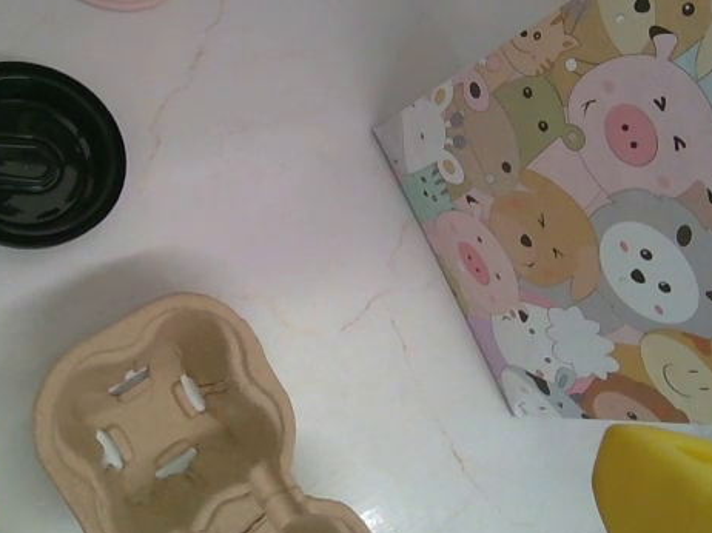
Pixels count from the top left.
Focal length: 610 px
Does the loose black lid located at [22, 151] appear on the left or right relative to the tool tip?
left
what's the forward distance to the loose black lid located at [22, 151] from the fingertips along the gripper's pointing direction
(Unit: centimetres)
20.9
